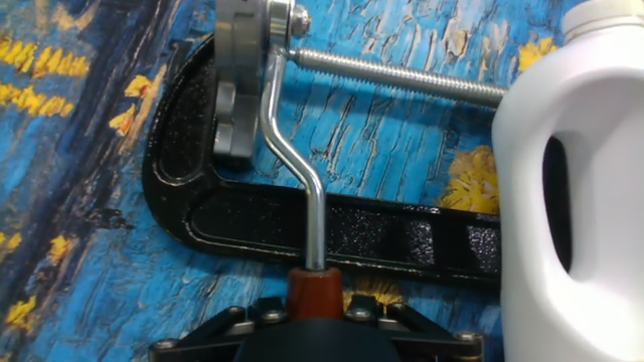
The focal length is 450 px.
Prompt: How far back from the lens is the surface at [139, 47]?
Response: About 11.8 inches.

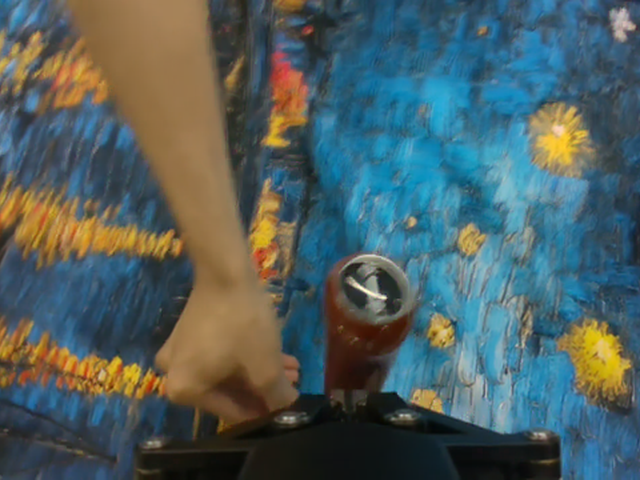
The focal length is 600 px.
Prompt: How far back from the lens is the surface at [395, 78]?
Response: About 20.3 inches.

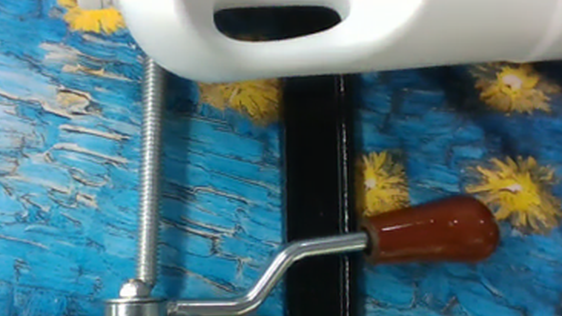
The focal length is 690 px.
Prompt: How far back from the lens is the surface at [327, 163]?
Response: About 17.3 inches.

